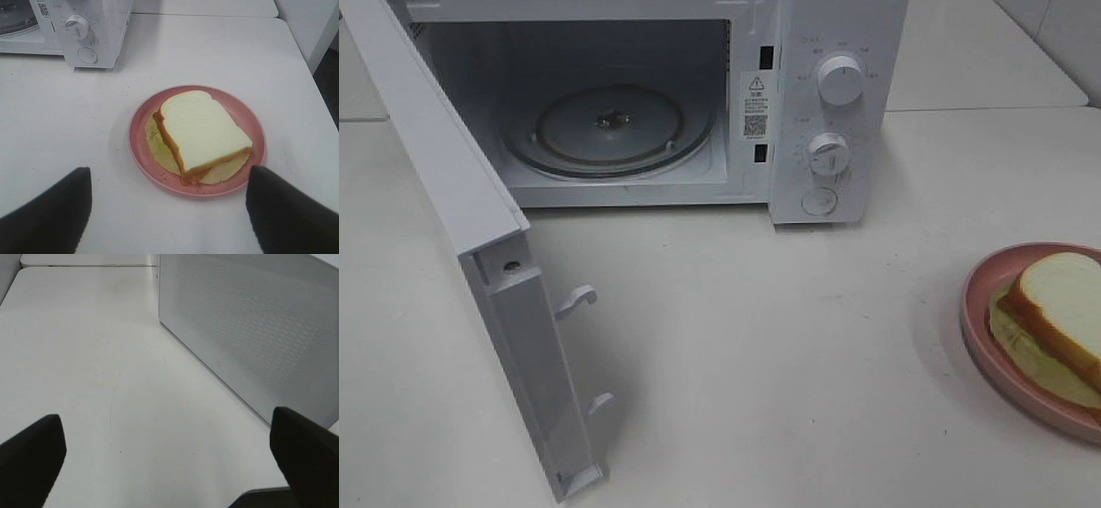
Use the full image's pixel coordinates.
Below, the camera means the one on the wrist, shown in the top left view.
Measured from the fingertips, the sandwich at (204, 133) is 26.1 cm away.
